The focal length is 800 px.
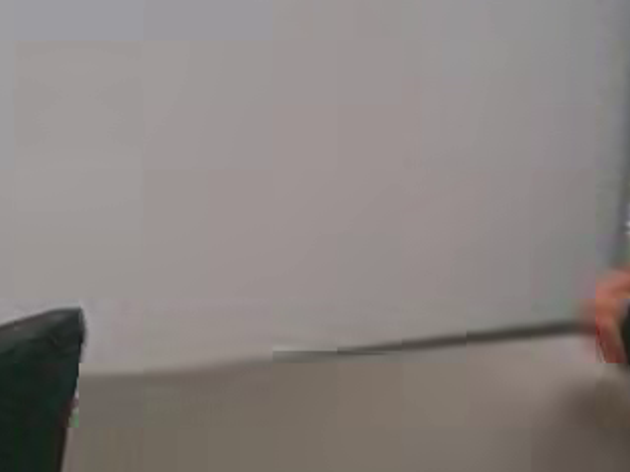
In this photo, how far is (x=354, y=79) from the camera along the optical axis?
2.098 feet

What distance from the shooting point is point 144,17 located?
1.937 ft

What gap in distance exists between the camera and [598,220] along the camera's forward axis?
73.2cm

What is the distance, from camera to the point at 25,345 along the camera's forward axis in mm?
81

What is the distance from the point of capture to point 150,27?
592 mm

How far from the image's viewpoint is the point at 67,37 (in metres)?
0.579
